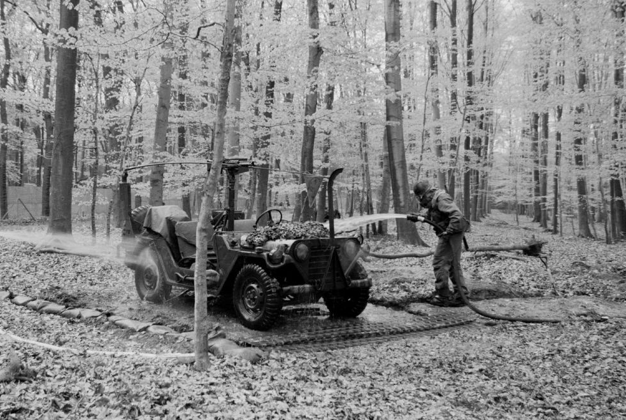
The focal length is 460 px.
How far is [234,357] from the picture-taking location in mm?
3886

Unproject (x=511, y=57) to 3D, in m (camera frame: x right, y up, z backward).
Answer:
(6.65, 5.21, -16.41)

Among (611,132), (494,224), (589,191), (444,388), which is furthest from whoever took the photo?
(494,224)

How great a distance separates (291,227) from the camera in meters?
5.28

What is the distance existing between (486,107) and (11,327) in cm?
1541

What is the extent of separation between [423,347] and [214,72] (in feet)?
25.0

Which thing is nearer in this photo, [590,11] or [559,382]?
[559,382]

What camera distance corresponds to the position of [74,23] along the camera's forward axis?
836cm

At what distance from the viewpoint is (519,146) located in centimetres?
2088

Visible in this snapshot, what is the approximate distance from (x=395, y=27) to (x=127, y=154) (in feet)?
25.0

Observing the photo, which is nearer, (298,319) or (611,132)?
(298,319)

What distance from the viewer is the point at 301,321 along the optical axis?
18.3 feet

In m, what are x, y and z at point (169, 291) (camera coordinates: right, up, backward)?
(-1.97, -1.11, -6.09)

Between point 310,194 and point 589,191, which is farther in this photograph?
point 589,191

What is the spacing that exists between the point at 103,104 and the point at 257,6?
5768mm

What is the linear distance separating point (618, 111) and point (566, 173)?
4.65m

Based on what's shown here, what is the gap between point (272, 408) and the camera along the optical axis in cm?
295

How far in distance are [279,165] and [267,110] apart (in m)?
2.20

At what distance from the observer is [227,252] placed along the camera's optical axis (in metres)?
5.27

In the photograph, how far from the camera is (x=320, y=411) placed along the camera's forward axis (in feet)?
9.84

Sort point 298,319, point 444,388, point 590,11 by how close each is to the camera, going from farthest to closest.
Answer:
point 590,11, point 298,319, point 444,388

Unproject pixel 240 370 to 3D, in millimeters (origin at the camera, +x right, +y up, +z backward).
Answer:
(-592, -1278, -3647)

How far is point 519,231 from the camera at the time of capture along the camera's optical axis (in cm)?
1844
